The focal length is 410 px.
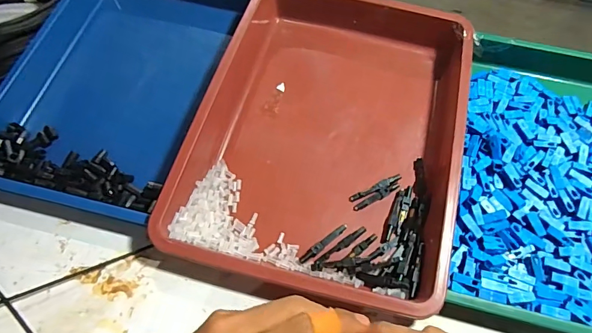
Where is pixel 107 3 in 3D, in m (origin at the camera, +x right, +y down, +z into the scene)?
(-0.253, -0.220, 0.559)

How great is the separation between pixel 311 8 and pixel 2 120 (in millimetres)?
376

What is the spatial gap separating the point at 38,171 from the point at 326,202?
30.3 cm

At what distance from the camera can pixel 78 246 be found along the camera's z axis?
0.41 meters

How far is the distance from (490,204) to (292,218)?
0.668 feet

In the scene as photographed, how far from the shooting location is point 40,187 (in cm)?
43.7

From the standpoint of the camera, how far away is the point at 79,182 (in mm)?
442

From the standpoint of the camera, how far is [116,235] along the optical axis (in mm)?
415

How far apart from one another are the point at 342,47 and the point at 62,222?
36.8 cm

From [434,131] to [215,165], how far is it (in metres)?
0.25

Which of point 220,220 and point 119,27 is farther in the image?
point 119,27

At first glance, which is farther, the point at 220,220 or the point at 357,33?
the point at 357,33

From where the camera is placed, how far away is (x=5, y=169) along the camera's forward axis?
44.1 centimetres

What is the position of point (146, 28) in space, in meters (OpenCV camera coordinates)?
(-0.197, -0.185, 0.552)

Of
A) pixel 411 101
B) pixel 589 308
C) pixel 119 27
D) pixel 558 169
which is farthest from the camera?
pixel 119 27

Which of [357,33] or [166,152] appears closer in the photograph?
[166,152]

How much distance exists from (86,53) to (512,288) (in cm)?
55.0

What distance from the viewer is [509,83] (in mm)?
472

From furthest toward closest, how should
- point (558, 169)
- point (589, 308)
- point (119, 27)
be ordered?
point (119, 27), point (558, 169), point (589, 308)

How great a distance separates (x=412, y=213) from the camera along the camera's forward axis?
41.6 cm

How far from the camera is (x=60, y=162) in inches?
18.01

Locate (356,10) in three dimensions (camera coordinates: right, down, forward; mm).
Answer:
(77, -198, 506)

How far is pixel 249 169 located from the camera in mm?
448
